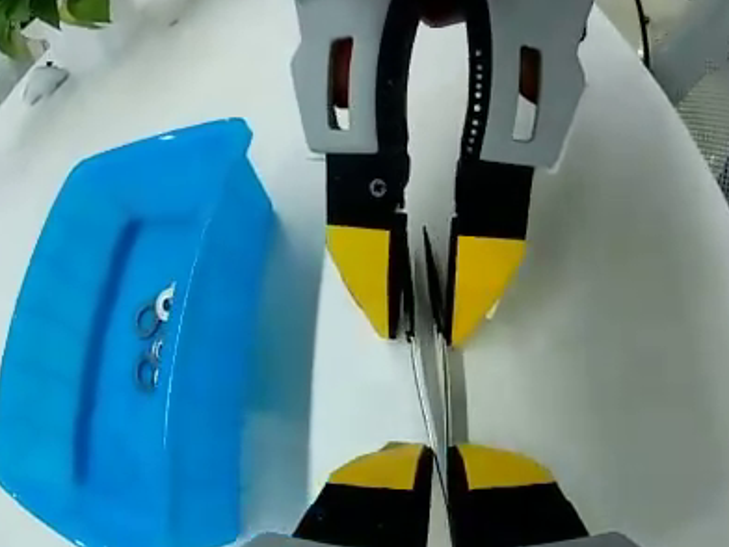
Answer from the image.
Could you figure out which of pixel (145,259) and pixel (657,419) is farther away?
[1] pixel (145,259) [2] pixel (657,419)
-> 1
Estimate the distance that separates pixel (675,477) and pixel (207,501).
[1] 16.7 cm [2] 79.6 cm [3] 173.7 cm [4] 36.5 cm
-> 1
If I'm looking through this camera, how far away is pixel (207,501)?
[1] 10.6 cm [2] 7.2 cm [3] 4.9 cm [4] 3.3 cm
-> 1
If you stretched a string from pixel (657,419) straight to pixel (172,142), how long would it be?
[1] 40.2 cm [2] 69.8 cm [3] 23.1 cm
-> 3
